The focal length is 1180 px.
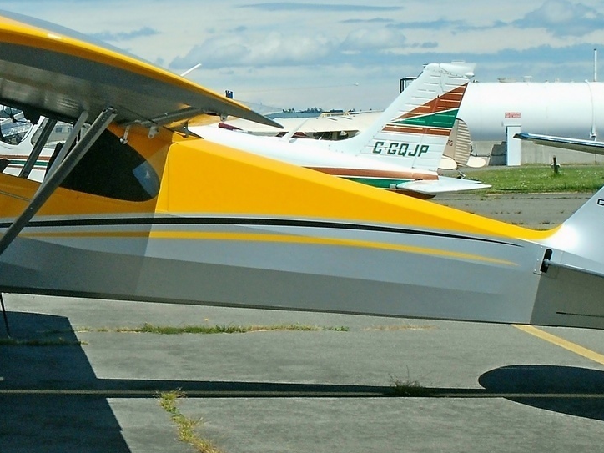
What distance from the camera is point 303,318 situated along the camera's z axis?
12070mm

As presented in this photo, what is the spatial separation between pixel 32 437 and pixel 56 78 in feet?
7.00

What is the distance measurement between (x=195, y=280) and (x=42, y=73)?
6.33 feet

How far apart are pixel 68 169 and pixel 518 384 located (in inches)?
154

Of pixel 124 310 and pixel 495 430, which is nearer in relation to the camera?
pixel 495 430

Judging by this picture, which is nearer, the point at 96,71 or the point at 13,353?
the point at 96,71

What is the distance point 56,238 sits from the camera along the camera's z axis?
25.2 feet

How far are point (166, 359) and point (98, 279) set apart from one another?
6.46ft

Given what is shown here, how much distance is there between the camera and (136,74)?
602 cm

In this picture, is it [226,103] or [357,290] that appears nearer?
[226,103]

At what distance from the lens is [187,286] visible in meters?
7.93

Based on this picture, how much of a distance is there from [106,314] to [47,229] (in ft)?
14.2

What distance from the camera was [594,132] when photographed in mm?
70073

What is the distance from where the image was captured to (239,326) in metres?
11.4

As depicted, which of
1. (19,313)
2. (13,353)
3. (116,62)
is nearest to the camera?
(116,62)

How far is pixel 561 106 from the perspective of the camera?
229 feet

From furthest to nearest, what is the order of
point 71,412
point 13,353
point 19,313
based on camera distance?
point 19,313, point 13,353, point 71,412

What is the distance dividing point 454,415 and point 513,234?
1343 mm

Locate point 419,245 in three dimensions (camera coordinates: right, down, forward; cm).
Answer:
(79, 13, 815)

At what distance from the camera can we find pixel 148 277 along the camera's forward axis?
25.8ft

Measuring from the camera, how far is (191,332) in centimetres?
1096

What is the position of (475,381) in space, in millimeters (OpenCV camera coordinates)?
(1318, 1184, 9187)

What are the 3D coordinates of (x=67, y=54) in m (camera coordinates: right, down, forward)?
(-1.16, -0.85, 5.80)
